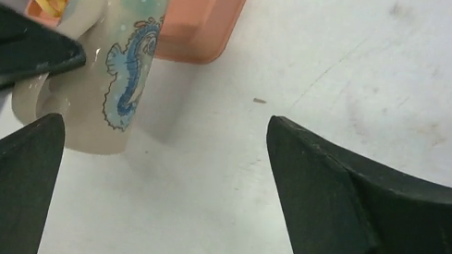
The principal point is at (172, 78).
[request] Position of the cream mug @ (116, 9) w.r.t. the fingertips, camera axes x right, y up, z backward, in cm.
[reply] (-3.7, 6.7, -10.5)
